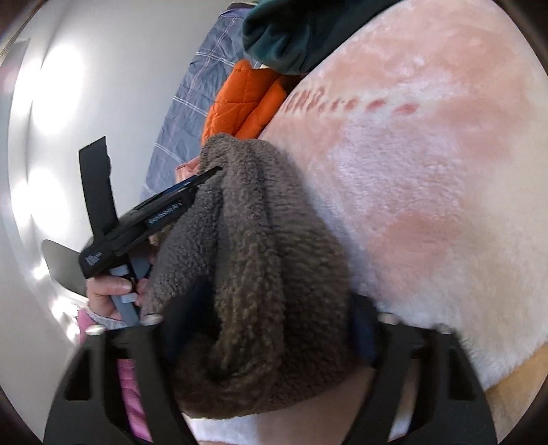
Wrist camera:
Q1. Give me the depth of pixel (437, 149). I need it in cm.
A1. Pixel (437, 149) is at a depth of 7.3 centimetres.

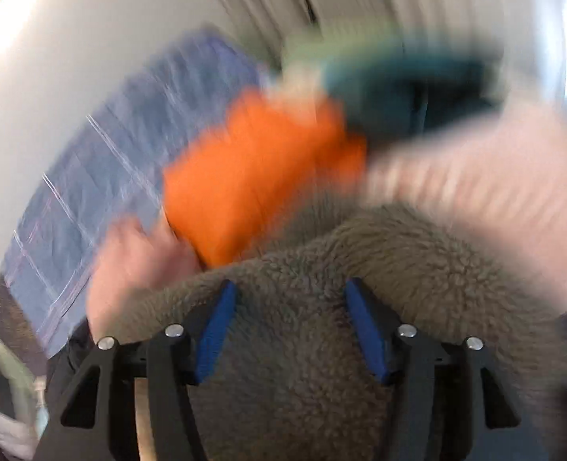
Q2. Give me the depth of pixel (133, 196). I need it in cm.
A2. Pixel (133, 196) is at a depth of 75.8 centimetres.

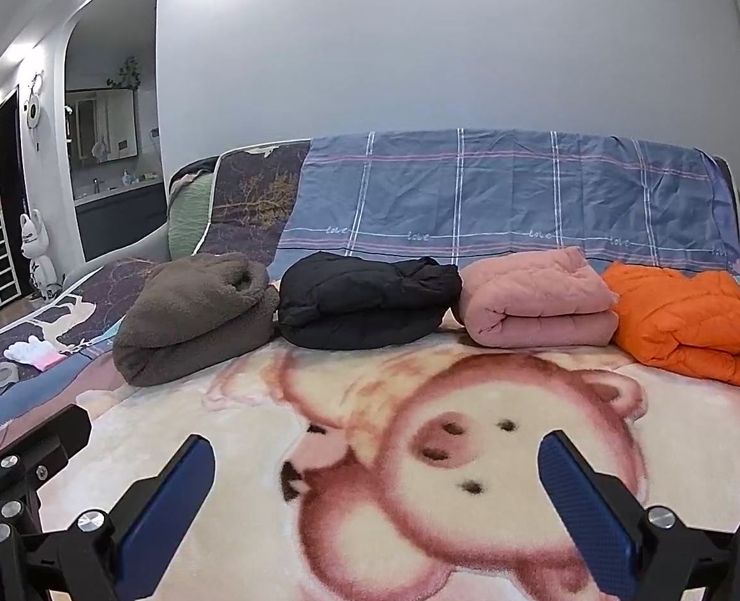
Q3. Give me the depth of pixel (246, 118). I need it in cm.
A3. Pixel (246, 118) is at a depth of 162.5 centimetres.

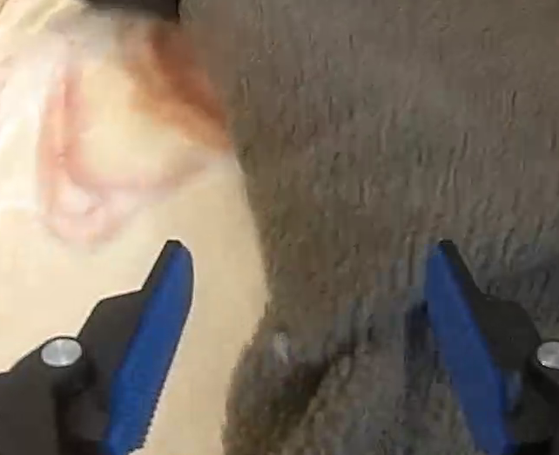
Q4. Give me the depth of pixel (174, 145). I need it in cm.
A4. Pixel (174, 145) is at a depth of 28.4 centimetres.

